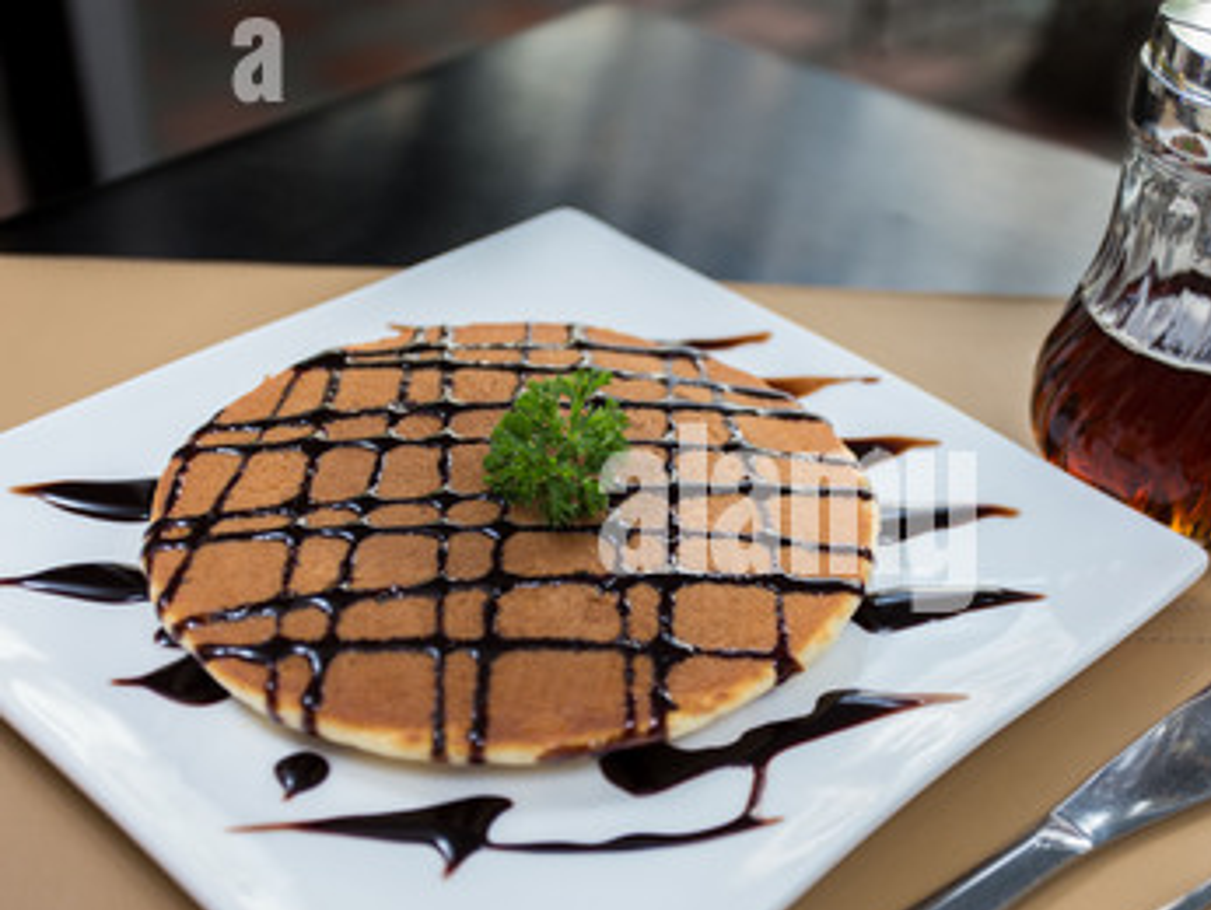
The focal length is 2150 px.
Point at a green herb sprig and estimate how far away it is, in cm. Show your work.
Location: (558, 446)
Edge pixels: (526, 505), (596, 369)
Span in the image = sqrt((596 - 526)^2 + (505 - 369)^2) = 153 px
True span ≈ 3.0 cm
Depth = focal length * true span / span in the image = 2150 * 3.0 / 153 = 42.2 cm
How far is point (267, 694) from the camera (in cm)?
38.5
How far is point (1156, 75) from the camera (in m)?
0.424
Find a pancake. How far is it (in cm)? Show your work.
Location: (481, 582)
Edge pixels: (145, 554), (873, 540)
Span in the image = sqrt((873 - 145)^2 + (554 - 540)^2) = 728 px
True span ≈ 14.3 cm
Depth = focal length * true span / span in the image = 2150 * 14.3 / 728 = 42.2 cm
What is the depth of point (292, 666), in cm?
39.1
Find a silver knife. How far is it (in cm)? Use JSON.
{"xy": [1065, 834], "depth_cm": 39.1}
